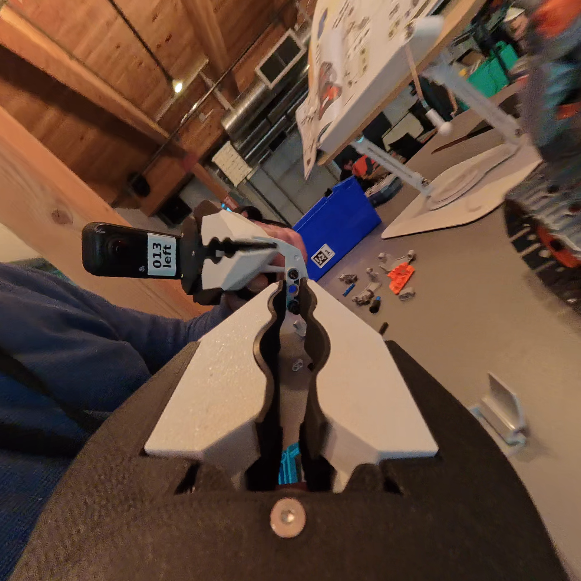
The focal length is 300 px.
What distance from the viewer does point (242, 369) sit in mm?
82

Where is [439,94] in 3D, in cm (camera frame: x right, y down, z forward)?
(71.1, -91.8, 149.7)

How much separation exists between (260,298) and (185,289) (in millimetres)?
194

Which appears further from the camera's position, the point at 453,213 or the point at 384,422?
the point at 453,213

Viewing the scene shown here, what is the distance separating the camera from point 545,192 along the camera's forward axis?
127 millimetres

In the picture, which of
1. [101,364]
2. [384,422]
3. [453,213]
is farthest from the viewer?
[453,213]

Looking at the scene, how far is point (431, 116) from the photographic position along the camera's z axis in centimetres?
28.0

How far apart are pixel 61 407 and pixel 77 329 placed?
4.28 inches

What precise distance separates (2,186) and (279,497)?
1.047 meters

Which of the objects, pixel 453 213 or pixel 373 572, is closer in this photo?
pixel 373 572

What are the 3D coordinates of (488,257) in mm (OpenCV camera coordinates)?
(167, -25, 253)

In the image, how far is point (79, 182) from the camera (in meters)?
0.880

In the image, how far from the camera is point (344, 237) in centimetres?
59.5

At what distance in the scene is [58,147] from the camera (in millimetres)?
3384

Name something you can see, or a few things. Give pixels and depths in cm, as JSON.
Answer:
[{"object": "booklet stand", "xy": [379, 52], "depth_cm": 33.5}]

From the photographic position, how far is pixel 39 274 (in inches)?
13.96

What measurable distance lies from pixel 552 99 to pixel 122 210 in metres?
5.521

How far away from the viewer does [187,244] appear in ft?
0.941
